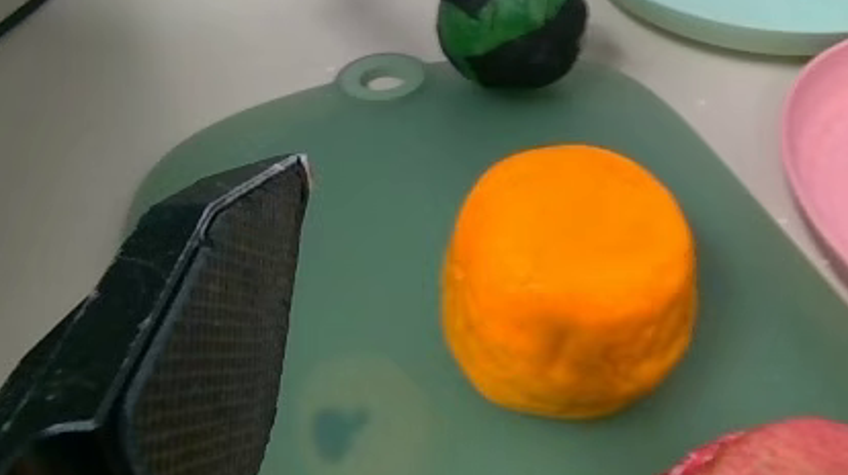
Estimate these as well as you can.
the lumpy yellow-orange fruit located at (572, 267) span across (cm): 6.7
the lumpy yellow-orange fruit located at (572, 267) z distance from camera (cm): 20.3
